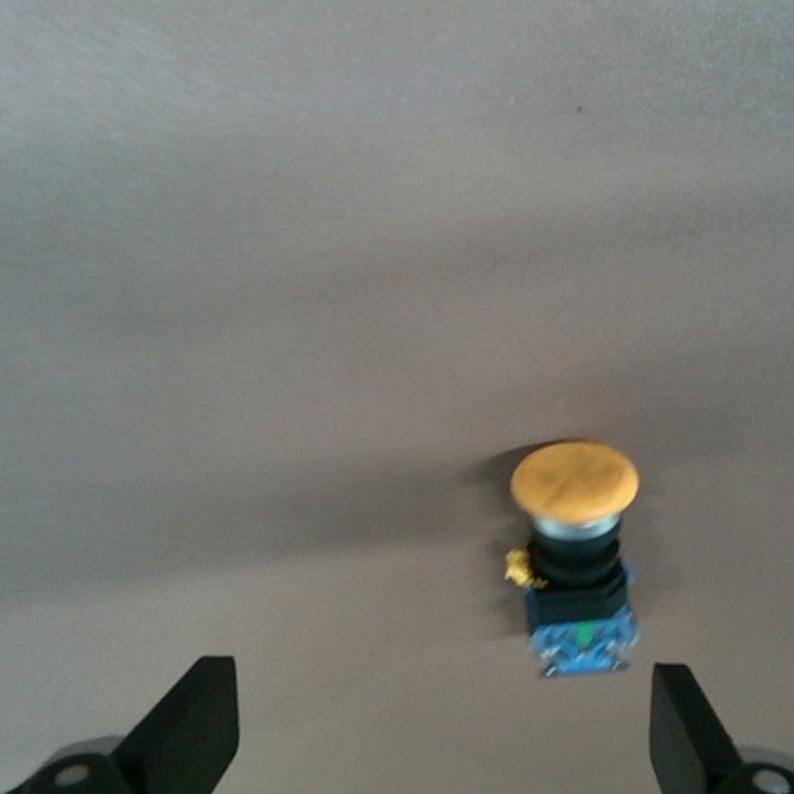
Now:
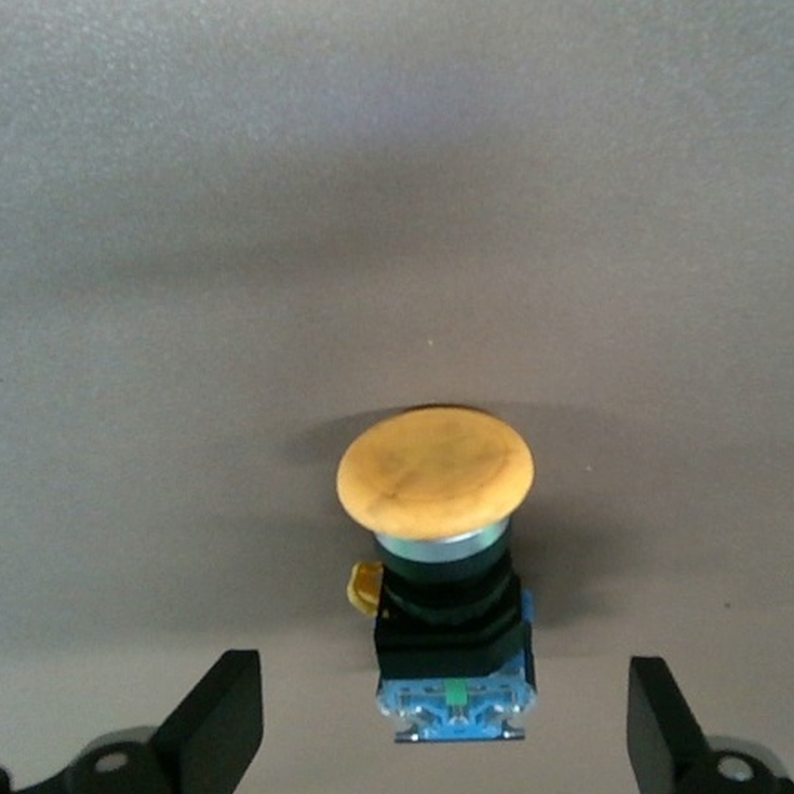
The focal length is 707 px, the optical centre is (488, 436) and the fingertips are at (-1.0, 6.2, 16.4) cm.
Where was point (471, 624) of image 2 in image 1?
[596, 583]
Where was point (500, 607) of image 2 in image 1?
[613, 573]
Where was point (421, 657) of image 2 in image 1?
[561, 608]
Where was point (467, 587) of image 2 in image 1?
[595, 558]
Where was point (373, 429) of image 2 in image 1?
[530, 457]
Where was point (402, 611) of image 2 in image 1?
[550, 577]
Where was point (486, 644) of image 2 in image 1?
[604, 598]
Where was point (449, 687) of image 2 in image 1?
[580, 630]
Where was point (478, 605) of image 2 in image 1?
[602, 570]
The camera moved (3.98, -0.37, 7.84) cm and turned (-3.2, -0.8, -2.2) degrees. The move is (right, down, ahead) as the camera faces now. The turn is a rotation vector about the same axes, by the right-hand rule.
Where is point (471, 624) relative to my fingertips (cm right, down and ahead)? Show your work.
Match in image 1: (596, 583)
Lens distortion: small
Corrected for the turn = (596, 583) rotated by (3.2, 0.8, 2.2) degrees = (600, 547)
Shift in x = 600 − 471 = 129 px
Pixels from centre = 600 − 488 = 112 px
Depth = (focal length × move right − pixels from centre × move ahead) / shift = (707 × 3.98 − 112 × 7.84) / 129 = (2813.86 − 878.08) / 129 = 1935.78 / 129 = 15.0 cm
Right of the camera = (x − centre x) × depth / focal length = (471 − 488) × 15.0 / 707 = -0.4 cm
Down from the camera = (y − centre y) × depth / focal length = (624 − 436) × 15.0 / 707 = 4.0 cm
Offset = (right, down, depth) − fingertips = (-0.4, 4.0, 15.0) − (-1.0, 6.2, 16.4) = (0.6, -2.2, -1.4) cm
Between the fingers? no
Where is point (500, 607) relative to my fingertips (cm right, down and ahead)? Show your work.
Match in image 1: (613, 573)
Lens distortion: small
Corrected for the turn = (613, 573) rotated by (3.2, 0.8, 2.2) degrees = (617, 538)
Shift in x = 617 − 500 = 117 px
Pixels from centre = 617 − 488 = 129 px
Depth = (focal length × move right − pixels from centre × move ahead) / shift = (707 × 3.98 − 129 × 7.84) / 117 = (2813.86 − 1011.36) / 117 = 1802.5 / 117 = 15.4 cm
Right of the camera = (x − centre x) × depth / focal length = (500 − 488) × 15.4 / 707 = 0.3 cm
Down from the camera = (y − centre y) × depth / focal length = (607 − 436) × 15.4 / 707 = 3.7 cm
Offset = (right, down, depth) − fingertips = (0.3, 3.7, 15.4) − (-1.0, 6.2, 16.4) = (1.3, -2.5, -1.0) cm
Between the fingers? no
